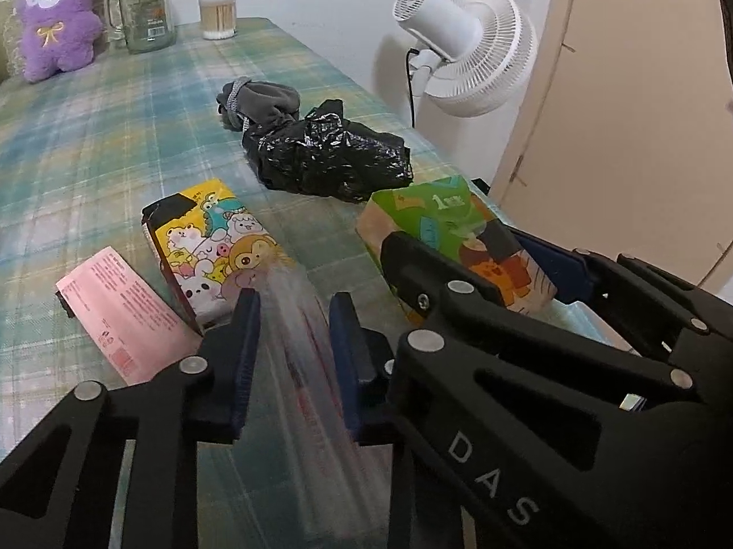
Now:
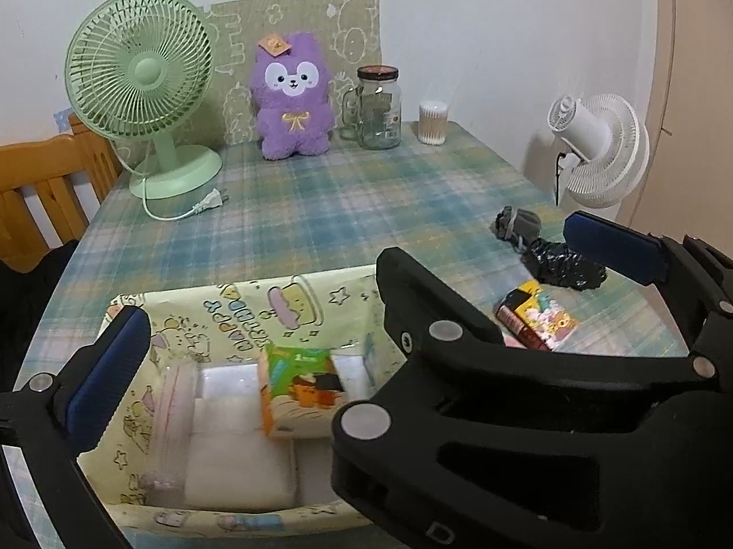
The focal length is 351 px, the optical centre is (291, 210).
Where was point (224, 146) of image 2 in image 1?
[6, 78]
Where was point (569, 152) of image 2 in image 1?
[424, 48]
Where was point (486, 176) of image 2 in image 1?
[262, 62]
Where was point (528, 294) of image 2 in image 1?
[191, 202]
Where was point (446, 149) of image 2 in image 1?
[231, 41]
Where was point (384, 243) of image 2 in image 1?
[68, 150]
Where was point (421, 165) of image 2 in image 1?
[182, 59]
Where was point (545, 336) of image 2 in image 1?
[186, 286]
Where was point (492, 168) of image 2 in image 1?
[279, 53]
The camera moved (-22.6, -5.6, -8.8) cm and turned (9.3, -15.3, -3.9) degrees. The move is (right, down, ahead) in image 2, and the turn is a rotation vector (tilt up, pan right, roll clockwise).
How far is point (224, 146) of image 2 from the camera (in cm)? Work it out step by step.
In image 1: (6, 78)
Lens distortion: too large to triangulate
Depth by eye ≈ 68.3 cm
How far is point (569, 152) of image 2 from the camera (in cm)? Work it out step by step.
In image 1: (424, 48)
Lens distortion: too large to triangulate
Depth by eye ≈ 61.1 cm
